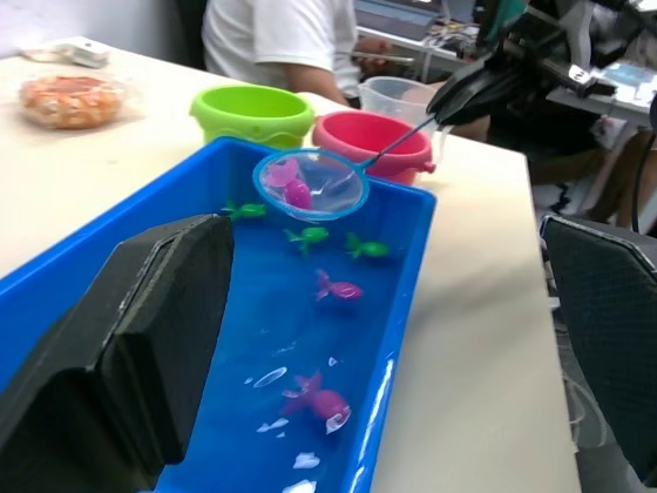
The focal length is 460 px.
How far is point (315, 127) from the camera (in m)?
0.455
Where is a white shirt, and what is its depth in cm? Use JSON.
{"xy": [283, 21], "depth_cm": 89.7}
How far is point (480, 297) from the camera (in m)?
0.409
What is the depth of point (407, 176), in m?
0.446
